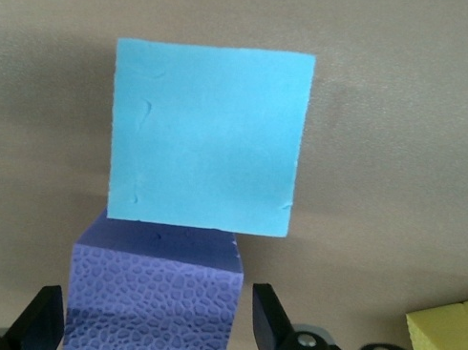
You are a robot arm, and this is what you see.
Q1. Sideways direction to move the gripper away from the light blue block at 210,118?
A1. left

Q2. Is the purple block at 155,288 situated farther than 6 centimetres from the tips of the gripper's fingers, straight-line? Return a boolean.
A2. false

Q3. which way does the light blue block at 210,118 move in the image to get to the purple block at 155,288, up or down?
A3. down

